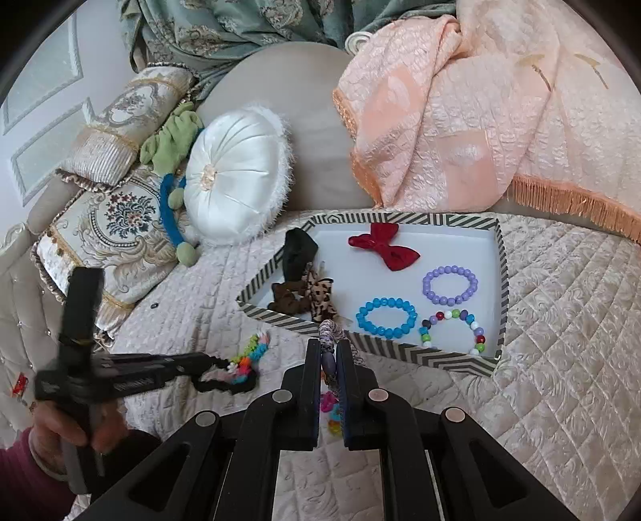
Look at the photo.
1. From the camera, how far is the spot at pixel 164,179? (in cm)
64
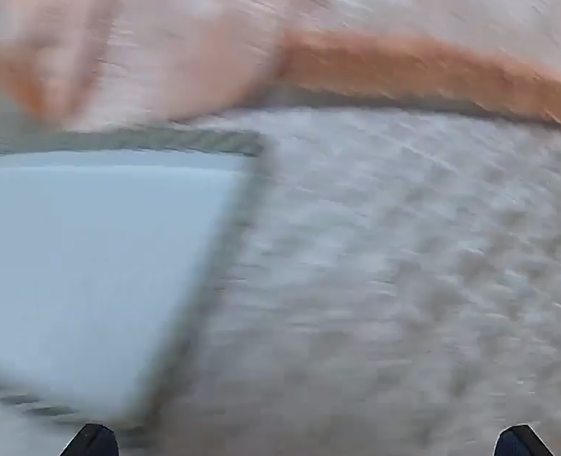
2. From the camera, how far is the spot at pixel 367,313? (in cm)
25
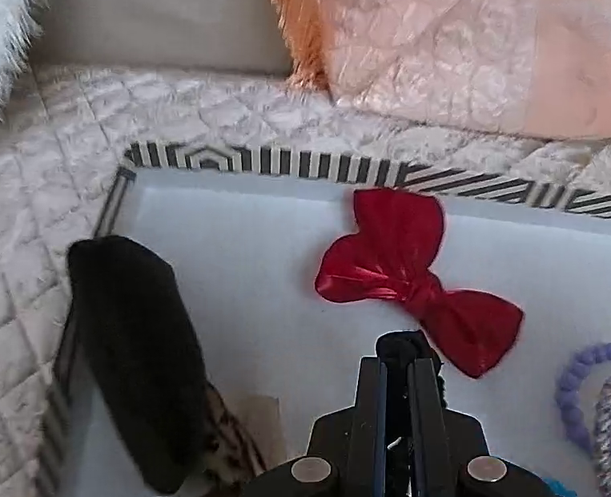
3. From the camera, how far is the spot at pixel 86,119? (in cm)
32
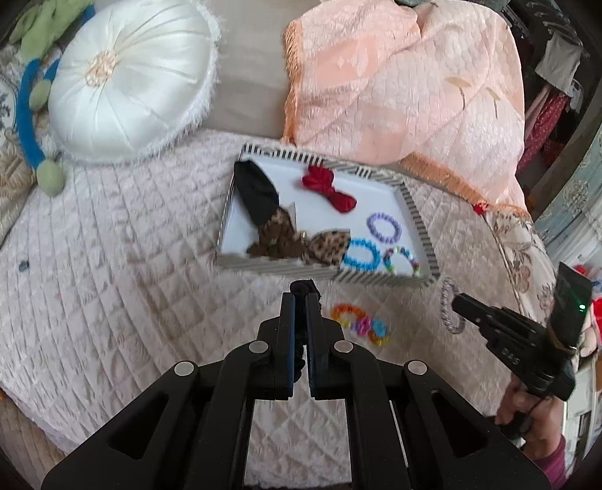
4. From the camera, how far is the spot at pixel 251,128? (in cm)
50
